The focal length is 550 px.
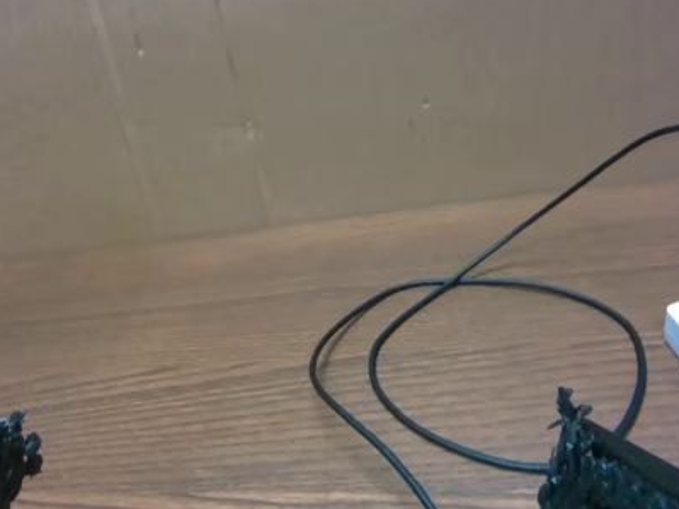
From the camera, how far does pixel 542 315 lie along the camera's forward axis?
0.42 metres

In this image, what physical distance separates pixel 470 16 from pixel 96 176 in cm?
45.7

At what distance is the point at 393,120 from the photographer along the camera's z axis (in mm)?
590

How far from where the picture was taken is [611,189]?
585mm

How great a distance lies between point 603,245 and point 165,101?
1.519 feet

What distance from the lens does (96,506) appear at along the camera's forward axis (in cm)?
32.3

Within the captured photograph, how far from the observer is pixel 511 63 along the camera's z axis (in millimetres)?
557

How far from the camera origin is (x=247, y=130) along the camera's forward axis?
0.61 meters

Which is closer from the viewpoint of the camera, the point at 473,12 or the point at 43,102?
the point at 473,12

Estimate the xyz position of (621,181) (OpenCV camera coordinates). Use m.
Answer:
(0.293, -0.077, 0.601)

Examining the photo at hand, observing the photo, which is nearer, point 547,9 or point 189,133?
point 547,9

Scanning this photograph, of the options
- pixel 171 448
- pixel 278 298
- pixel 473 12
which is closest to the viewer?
pixel 171 448

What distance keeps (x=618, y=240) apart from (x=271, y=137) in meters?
0.36

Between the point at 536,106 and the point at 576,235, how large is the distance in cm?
14.5

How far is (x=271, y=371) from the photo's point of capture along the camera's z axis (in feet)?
1.35

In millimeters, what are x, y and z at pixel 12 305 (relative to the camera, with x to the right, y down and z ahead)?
(-363, 57, 582)

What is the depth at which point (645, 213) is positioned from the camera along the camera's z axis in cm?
53.0
